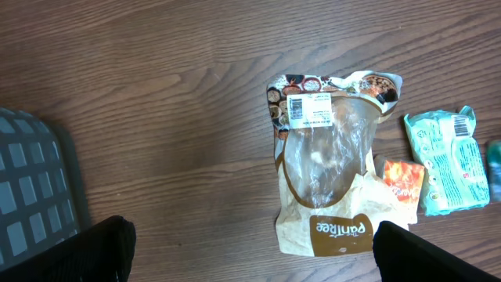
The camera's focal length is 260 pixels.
### Along the gripper's forward direction, how far do the fingertips have left to the teal packet @ (455, 191)?
Ignoring sideways offset, the teal packet @ (455, 191) is ahead of the fingertips along the gripper's pointing direction by 16.5 cm.

